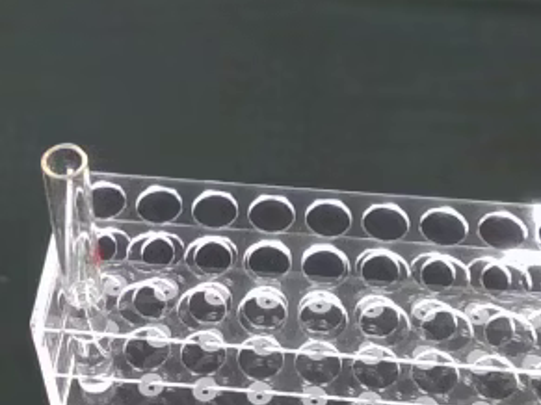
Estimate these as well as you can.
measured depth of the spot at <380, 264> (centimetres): 48
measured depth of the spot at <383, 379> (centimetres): 47
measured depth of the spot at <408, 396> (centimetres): 47
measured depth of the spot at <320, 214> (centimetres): 48
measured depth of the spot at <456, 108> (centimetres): 61
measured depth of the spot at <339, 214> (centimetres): 48
